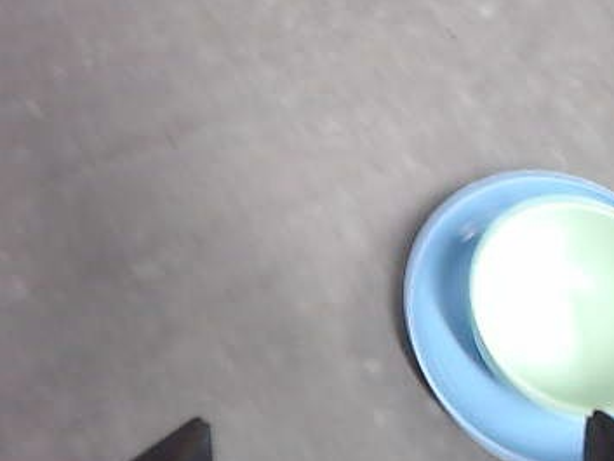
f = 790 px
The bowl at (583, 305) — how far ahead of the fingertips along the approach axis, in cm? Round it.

37 cm

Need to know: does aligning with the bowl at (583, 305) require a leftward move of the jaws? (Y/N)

N

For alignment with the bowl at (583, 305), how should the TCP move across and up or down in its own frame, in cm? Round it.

right 12 cm; down 15 cm

